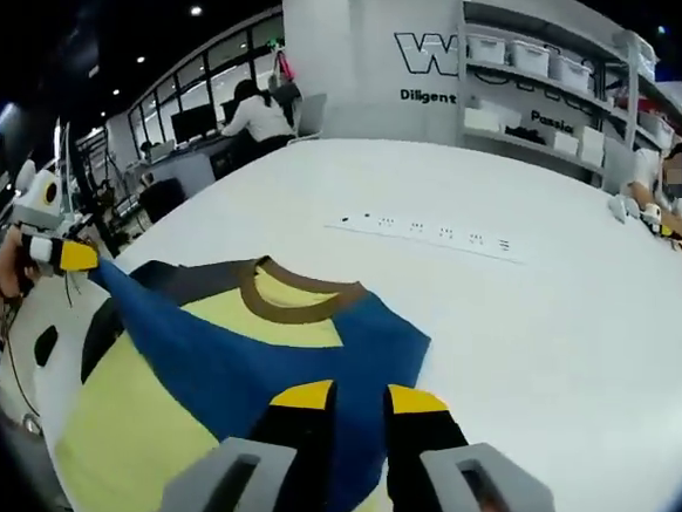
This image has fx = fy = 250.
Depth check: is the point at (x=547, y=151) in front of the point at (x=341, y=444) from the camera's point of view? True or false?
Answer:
false
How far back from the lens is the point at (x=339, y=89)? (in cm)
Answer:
about 196cm
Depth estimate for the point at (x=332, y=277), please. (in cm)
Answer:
about 26cm
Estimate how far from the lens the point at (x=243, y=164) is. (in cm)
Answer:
about 193cm
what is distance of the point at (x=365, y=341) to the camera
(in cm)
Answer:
about 19cm
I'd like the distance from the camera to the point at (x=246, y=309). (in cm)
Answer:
about 23cm
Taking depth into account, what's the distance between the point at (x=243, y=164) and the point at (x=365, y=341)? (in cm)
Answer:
about 213cm
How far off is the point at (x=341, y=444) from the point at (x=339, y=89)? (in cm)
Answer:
about 250cm
